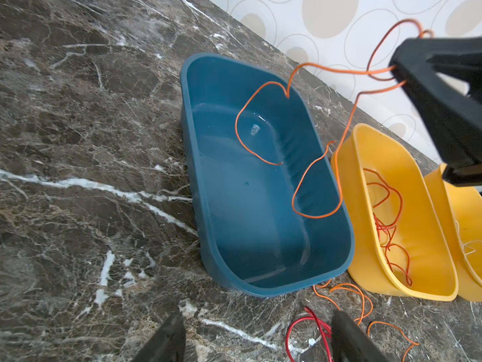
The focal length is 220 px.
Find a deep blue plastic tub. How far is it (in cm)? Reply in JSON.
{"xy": [270, 252], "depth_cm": 25.5}
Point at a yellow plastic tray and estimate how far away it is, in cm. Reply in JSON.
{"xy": [370, 150], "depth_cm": 40.2}
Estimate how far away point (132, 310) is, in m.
0.18
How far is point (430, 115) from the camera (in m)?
0.14
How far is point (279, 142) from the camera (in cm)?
32.8
